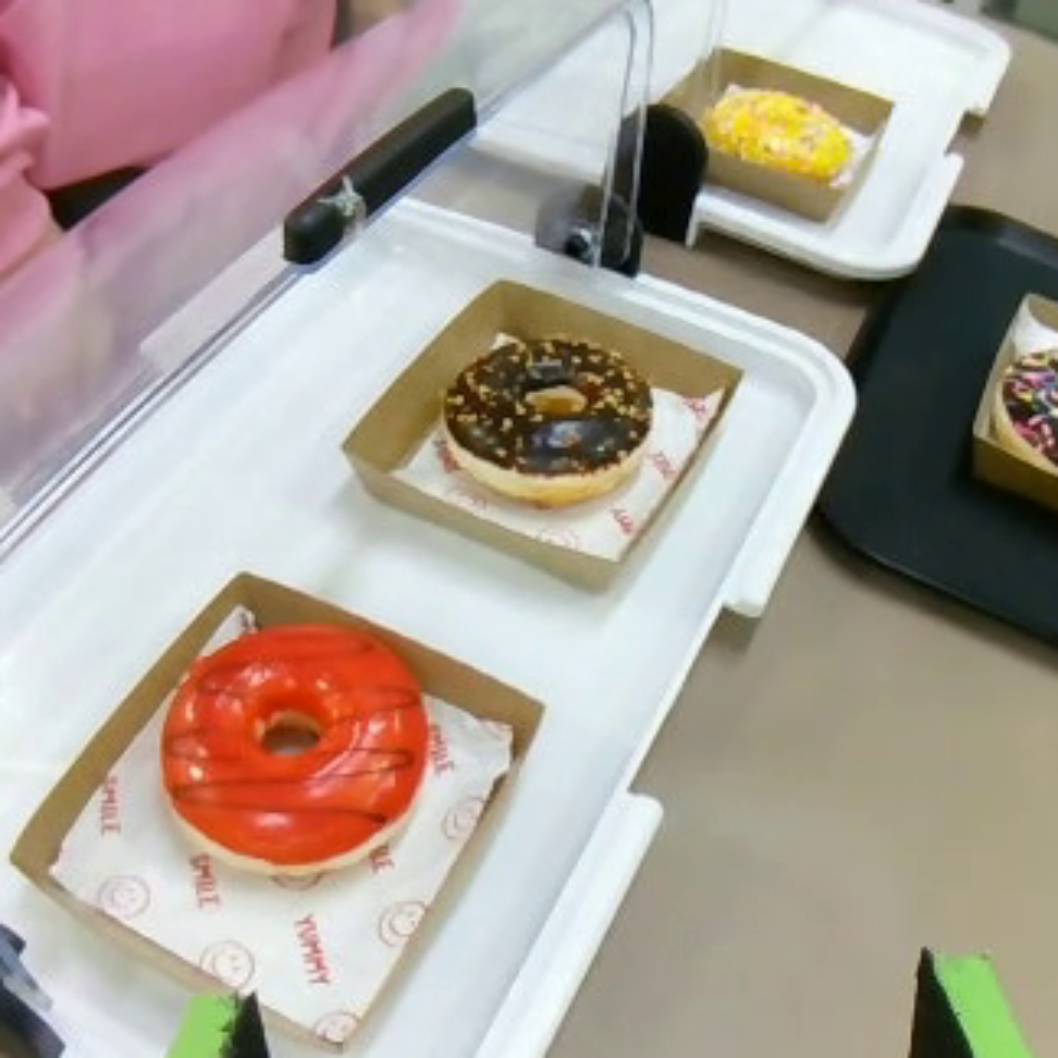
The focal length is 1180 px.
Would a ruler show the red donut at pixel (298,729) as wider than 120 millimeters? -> No
